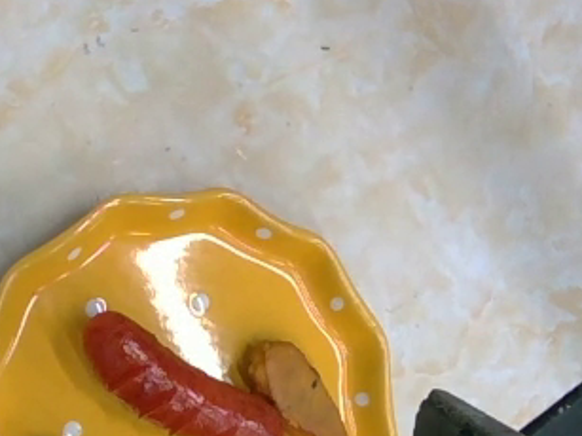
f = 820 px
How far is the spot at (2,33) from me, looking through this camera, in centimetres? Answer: Approximately 33.5 centimetres.
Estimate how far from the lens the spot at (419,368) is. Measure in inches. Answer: I'd estimate 16.4 inches.
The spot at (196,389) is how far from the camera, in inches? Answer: I'd say 12.5 inches.
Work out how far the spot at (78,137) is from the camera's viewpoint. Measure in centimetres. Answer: Roughly 34.5 centimetres from the viewpoint.
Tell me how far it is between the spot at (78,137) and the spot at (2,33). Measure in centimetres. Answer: Around 5.2 centimetres.
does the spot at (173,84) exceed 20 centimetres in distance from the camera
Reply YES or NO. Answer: YES.
